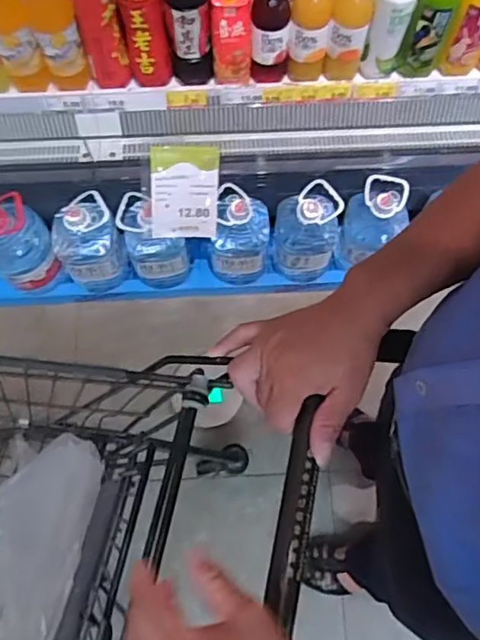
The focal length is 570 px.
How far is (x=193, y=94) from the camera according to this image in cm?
117.4

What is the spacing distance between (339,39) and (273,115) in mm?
205

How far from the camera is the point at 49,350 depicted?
55.42 inches

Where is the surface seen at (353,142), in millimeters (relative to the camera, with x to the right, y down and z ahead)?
(251, -399, 1226)

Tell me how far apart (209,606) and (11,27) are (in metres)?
1.125

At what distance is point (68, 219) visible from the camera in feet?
3.879

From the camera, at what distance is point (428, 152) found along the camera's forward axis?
1.217 meters

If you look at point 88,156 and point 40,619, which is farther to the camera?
point 88,156

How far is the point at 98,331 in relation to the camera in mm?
1417

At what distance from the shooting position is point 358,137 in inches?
48.00

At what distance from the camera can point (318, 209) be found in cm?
121.0

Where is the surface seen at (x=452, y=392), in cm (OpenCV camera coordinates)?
(13.8, 4.4, 37.8)

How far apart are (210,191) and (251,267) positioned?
0.220 m

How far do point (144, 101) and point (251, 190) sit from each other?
0.298 metres

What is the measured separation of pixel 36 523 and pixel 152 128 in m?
0.822

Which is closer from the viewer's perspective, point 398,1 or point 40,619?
point 40,619

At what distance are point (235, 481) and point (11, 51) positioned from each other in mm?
1006

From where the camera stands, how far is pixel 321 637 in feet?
3.972

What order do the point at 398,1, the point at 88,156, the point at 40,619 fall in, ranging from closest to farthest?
the point at 40,619
the point at 398,1
the point at 88,156

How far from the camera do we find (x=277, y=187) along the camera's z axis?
49.72 inches

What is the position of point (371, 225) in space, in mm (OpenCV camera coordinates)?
(305, -228, 1309)

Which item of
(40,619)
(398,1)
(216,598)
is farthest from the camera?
(398,1)
